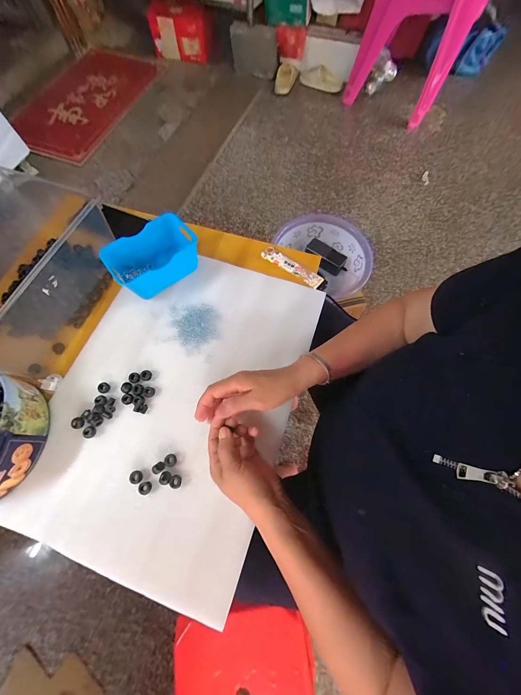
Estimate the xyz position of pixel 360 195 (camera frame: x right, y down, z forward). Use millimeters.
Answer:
(484, -733, 1284)

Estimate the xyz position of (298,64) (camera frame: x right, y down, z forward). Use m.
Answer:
(0.220, -1.645, 1.547)

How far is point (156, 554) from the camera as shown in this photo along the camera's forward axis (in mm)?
345

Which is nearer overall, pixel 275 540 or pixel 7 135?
pixel 275 540

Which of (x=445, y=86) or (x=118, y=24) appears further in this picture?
(x=118, y=24)

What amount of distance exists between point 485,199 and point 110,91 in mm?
2077

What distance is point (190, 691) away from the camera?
47.8cm

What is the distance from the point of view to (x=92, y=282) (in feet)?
1.70

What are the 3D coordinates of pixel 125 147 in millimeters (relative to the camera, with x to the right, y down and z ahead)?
(-798, -1181, 1572)

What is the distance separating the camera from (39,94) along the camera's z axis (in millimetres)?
1481

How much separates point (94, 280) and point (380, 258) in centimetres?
107.4

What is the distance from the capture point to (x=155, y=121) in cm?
155.8

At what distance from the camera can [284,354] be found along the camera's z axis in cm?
48.3

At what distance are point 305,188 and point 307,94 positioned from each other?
780 mm

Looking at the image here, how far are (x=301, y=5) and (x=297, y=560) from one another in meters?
2.09

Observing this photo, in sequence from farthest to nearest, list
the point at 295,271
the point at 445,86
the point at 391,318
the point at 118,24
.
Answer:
the point at 118,24 > the point at 445,86 > the point at 295,271 > the point at 391,318

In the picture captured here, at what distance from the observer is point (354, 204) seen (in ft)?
4.19

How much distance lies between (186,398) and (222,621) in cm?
28.1

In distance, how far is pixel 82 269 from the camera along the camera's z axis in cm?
52.6

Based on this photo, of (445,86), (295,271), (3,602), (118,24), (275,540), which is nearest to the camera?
(275,540)

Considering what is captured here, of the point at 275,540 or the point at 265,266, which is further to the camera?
the point at 265,266

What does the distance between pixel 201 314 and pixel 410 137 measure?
166.1 cm

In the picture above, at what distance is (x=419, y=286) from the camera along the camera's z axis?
43.38 inches
